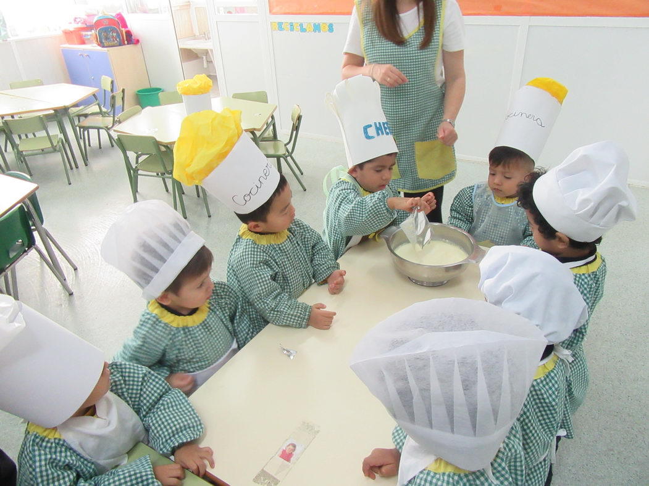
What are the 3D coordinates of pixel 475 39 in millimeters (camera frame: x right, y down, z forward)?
(1078, -1456, 3053)

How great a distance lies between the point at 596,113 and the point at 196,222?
9.31 ft

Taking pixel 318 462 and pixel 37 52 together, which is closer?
pixel 318 462

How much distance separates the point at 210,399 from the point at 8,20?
5907 mm

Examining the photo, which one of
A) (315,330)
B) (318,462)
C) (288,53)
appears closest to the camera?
(318,462)

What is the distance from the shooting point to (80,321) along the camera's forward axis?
2.15 m

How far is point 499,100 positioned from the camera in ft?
10.3

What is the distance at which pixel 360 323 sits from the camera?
1.08m

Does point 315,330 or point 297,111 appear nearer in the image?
point 315,330

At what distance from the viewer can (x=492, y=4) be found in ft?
9.57

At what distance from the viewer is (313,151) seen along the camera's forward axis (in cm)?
396

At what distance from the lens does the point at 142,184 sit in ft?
11.7

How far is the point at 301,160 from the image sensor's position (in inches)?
150

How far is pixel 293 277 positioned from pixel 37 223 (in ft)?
5.72

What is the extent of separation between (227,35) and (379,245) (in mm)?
3602

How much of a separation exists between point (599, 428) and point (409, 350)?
53.2 inches

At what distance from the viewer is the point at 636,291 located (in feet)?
6.87

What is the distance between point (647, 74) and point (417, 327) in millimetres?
3060

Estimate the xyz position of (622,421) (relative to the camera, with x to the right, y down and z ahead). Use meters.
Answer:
(1.05, 0.63, 1.51)

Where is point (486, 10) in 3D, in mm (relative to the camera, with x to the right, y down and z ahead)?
(1119, -1608, 2951)

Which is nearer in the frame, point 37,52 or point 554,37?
point 554,37

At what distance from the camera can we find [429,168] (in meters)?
1.64

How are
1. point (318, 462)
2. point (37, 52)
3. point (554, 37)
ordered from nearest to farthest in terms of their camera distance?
point (318, 462) < point (554, 37) < point (37, 52)
